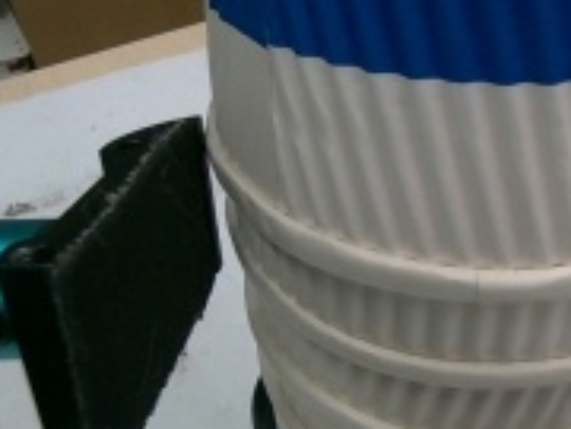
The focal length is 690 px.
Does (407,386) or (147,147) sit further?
(147,147)

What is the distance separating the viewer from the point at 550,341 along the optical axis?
6.5 centimetres

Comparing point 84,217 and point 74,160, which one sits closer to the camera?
point 84,217

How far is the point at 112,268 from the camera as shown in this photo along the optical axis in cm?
8.3

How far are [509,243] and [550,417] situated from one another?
2.5 centimetres

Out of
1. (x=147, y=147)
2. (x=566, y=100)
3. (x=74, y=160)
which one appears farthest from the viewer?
(x=74, y=160)

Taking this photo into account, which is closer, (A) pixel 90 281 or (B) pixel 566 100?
(B) pixel 566 100

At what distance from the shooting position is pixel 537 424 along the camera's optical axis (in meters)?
0.072

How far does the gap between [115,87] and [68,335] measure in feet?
1.643

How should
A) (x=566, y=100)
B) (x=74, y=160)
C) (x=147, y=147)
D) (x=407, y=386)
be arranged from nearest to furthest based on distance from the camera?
(x=566, y=100), (x=407, y=386), (x=147, y=147), (x=74, y=160)

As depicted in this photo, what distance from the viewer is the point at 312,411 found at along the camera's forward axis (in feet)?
0.287

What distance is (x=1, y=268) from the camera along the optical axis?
0.241 ft

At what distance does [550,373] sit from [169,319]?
0.050 metres

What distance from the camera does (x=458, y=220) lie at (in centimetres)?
5.9

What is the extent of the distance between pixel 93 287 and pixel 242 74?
0.029m

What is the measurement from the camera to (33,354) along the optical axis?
0.077 metres

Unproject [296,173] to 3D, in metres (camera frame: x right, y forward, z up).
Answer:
(0.001, 0.065, 0.004)

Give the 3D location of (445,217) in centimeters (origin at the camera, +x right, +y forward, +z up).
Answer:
(1.4, 5.9, 0.0)

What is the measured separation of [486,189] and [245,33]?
0.026 metres

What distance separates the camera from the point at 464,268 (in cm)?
6.1

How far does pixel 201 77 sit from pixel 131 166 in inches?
18.64

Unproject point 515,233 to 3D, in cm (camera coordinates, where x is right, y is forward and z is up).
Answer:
(2.0, 5.8, -0.2)

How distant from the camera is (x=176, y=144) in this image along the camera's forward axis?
9.8 centimetres
